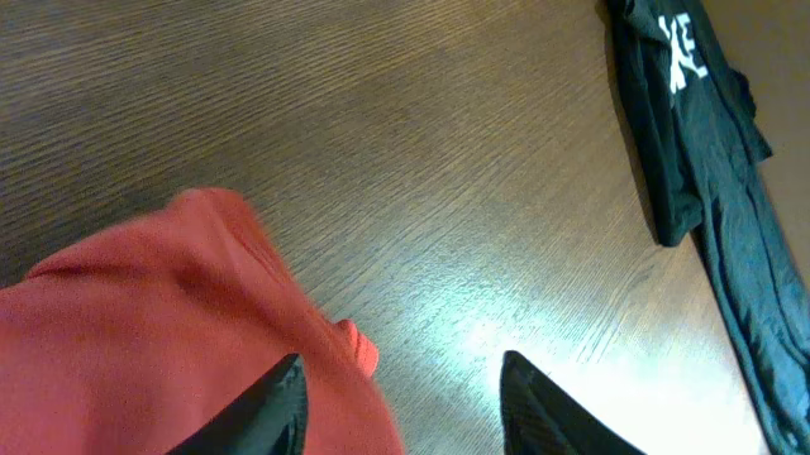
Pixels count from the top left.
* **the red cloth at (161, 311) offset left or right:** left: 97mm
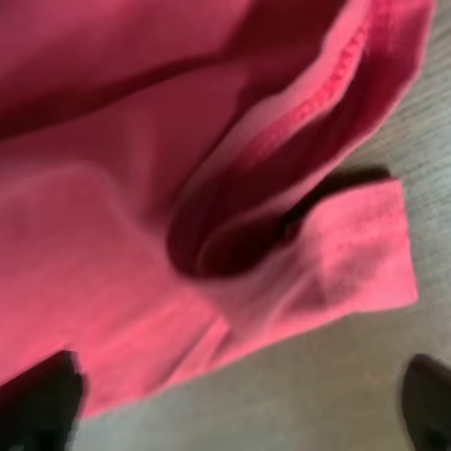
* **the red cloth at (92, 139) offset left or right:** left: 34mm
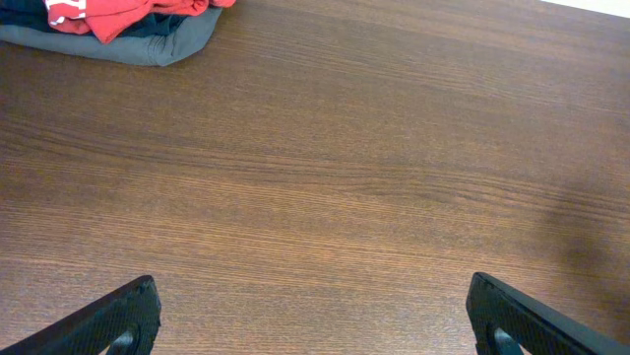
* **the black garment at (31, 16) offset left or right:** left: 303mm
